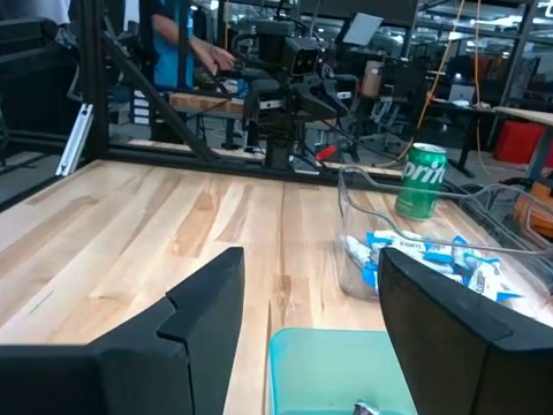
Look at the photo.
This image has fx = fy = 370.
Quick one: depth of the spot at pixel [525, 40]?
about 410 centimeters
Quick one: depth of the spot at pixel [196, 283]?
about 8 centimeters
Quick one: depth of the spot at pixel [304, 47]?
about 55 centimeters
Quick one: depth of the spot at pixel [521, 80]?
about 424 centimeters
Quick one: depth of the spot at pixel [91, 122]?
about 71 centimeters
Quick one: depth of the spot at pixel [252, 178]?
about 75 centimeters
